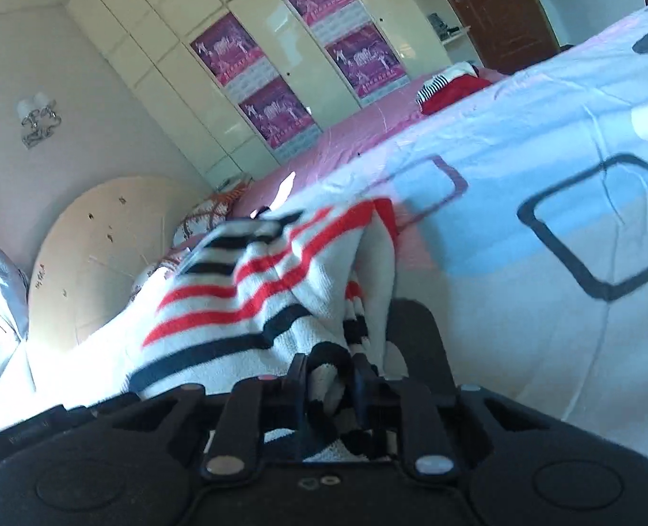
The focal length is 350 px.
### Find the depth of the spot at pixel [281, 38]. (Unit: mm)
I'd estimate 2177 mm.

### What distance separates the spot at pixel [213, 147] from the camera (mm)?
Around 2687 mm.

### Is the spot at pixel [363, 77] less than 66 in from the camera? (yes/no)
no

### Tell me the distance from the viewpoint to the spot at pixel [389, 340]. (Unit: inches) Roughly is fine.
It's about 8 in away.

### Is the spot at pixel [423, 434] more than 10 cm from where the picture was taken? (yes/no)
no

